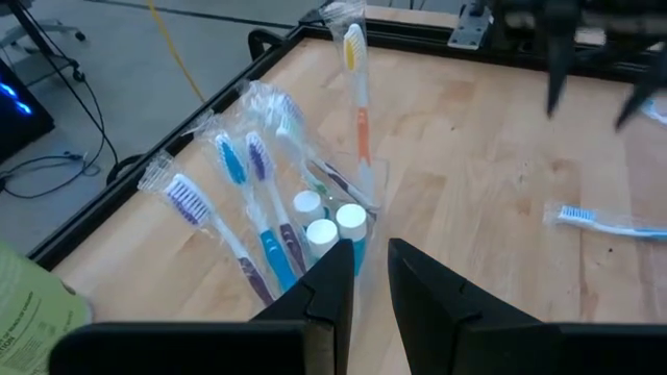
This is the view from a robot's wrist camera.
Q: Where's the blue handle at (x=276, y=258) relative to the claw, left or right? Return JSON.
A: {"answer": "left"}
Q: How far apart are the jaw tips and the yellow-and-orange toothbrush in centimetres? A rough figure will do. Return JSON.
A: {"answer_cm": 17}
Q: How far ahead of the fingertips is the blue handle at (x=276, y=258), measured along the gripper's pointing direction in centimetres? A rough figure will do. Return JSON.
A: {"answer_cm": 10}
Q: Q: Based on the wrist camera image, which vertical direction must the end effector shift to point directly at the blue handle at (x=276, y=258)? Return JSON.
A: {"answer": "down"}
